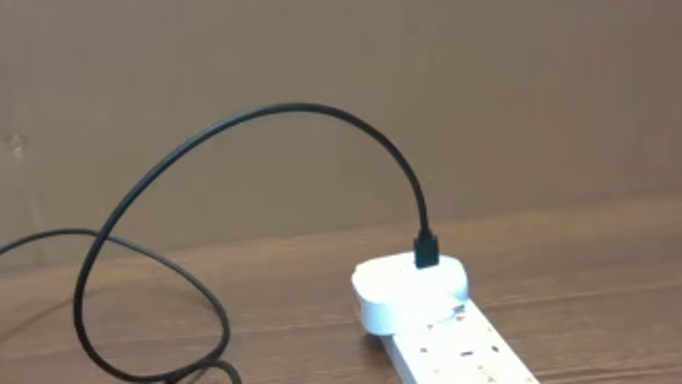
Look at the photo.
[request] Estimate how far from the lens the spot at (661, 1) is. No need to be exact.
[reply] 24 inches
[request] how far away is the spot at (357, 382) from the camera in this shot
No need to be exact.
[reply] 16 inches
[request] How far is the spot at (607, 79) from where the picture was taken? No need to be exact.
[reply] 25 inches
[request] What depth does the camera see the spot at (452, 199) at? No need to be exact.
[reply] 26 inches
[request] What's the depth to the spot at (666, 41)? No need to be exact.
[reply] 25 inches
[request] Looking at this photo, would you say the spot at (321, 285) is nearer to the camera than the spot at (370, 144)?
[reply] yes
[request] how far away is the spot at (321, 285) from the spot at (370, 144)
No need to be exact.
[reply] 6 inches
